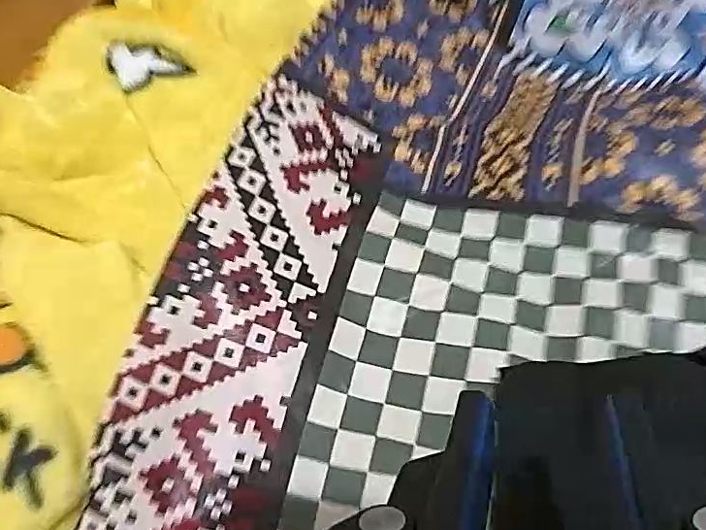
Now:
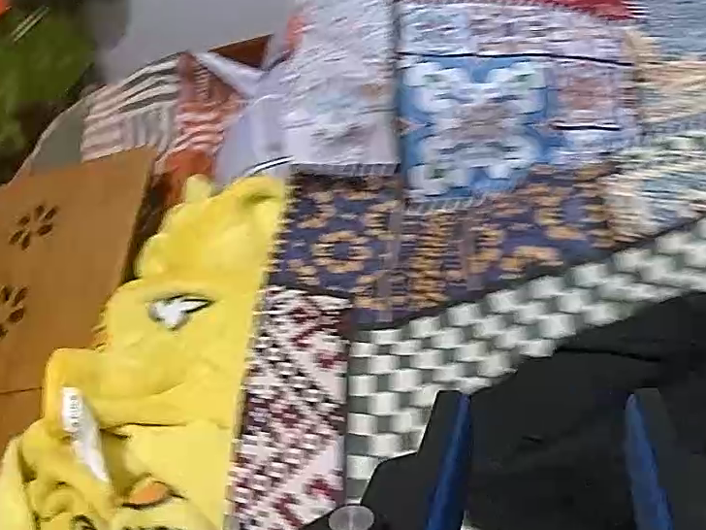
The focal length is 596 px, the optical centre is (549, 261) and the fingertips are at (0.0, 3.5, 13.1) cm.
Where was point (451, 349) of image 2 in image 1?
[508, 274]
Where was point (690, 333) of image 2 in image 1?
out of view
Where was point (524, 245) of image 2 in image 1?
[655, 174]
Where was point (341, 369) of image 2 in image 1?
[337, 238]
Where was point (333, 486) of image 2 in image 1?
[271, 421]
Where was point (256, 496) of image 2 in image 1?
[151, 400]
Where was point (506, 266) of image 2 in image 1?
[623, 192]
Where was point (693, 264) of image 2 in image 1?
out of view
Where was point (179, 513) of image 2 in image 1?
[33, 397]
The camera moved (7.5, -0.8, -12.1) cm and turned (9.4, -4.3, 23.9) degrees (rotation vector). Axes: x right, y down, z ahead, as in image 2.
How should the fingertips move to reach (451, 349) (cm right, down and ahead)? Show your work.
Same point in image 1: (508, 274)
Lens distortion: small
With the camera's turn undone = (508, 274) rotated by (-9.4, 4.3, -23.9) degrees = (581, 377)
Disparity in x = 581 - 451 = 130 px
Pixels from centre = 581 - 549 = 32 px
Depth = (focal length * move right - pixels from centre * move ahead) / disparity = (596 * 7.5 - 32 * (-12.1)) / 130 = (4470 - (-387.2)) / 130 = 4857.2 / 130 = 37.4 cm
Right of the camera: about -6.2 cm
Down from the camera: about 5.7 cm
Offset = (right, down, depth) - fingertips = (-6.2, 5.7, 37.4) - (0.0, 3.5, 13.1) = (-6.2, 2.2, 24.3) cm
Between the fingers? no
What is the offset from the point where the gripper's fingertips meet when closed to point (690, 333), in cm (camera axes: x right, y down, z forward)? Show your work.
Same point in image 1: out of view, so can't triangulate
Depth: about 29.8 cm
Right of the camera: about 7.3 cm
Down from the camera: about 3.7 cm
Offset = (right, down, depth) - fingertips = (7.3, 3.7, 29.8) - (0.0, 3.5, 13.1) = (7.3, 0.2, 16.7) cm
Between the fingers? no
